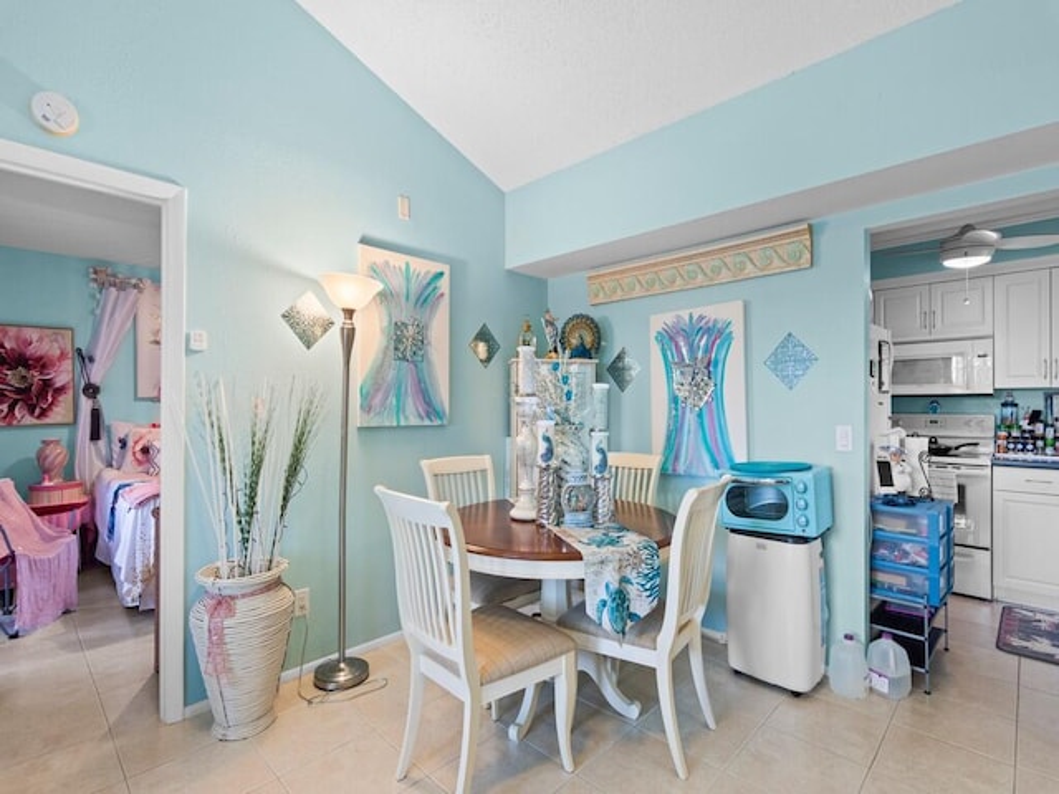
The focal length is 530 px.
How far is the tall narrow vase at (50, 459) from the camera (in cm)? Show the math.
Edges: (52, 438), (52, 484)
Actual size ≈ 33.1 cm
Size in pixels = 484 − 438 = 46 px
Distance from the camera = focal length × actual size / size in pixels = 530 × 33.1 / 46 = 381.4 cm
